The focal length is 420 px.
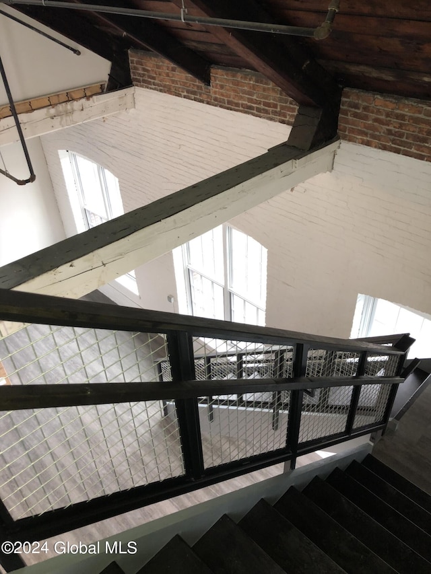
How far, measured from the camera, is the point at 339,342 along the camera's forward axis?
233 cm

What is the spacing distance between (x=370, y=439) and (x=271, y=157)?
8.14 feet

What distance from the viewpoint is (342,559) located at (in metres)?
2.10

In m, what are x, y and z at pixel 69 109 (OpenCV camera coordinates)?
(-1.73, -2.10, 5.02)

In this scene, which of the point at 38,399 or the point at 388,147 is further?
the point at 388,147

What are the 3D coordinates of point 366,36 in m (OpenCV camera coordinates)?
(0.90, -1.50, 2.53)

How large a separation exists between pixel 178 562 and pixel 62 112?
4.84 m

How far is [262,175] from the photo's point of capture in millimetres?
3098

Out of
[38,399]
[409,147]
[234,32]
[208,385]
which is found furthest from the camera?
[409,147]

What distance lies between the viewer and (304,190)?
4.24 meters

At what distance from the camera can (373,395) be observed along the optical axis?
151 inches

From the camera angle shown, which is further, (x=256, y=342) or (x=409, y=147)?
(x=409, y=147)

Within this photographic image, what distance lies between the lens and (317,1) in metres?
2.38

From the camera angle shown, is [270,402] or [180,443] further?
[270,402]

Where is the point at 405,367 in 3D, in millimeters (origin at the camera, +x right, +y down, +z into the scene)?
(1889, 799, 4230)

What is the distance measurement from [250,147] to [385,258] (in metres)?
1.78

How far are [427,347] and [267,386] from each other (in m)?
3.40

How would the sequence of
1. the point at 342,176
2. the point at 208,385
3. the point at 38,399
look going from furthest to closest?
the point at 342,176 > the point at 208,385 > the point at 38,399

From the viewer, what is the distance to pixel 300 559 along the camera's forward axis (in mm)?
1964

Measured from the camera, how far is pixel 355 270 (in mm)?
4141

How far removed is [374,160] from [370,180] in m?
0.19

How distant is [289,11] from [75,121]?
10.9 feet

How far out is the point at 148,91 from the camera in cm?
519
